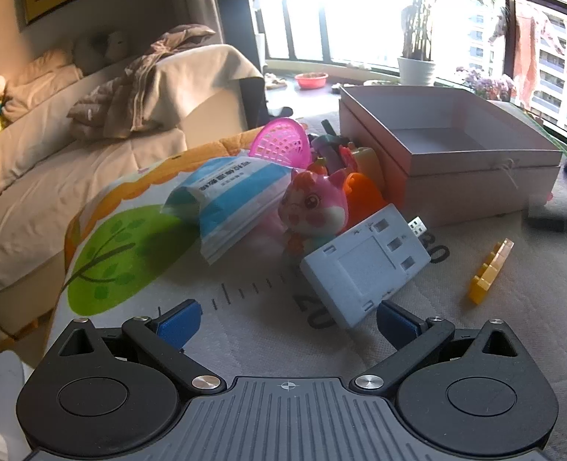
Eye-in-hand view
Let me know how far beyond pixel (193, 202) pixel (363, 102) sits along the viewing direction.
10.4 centimetres.
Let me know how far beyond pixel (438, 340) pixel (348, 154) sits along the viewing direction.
14.0 centimetres.
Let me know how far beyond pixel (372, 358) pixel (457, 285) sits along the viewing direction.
2.3 centimetres.
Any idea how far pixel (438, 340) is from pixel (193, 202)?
19.1 centimetres.
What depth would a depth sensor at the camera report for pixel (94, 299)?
19.3 centimetres.
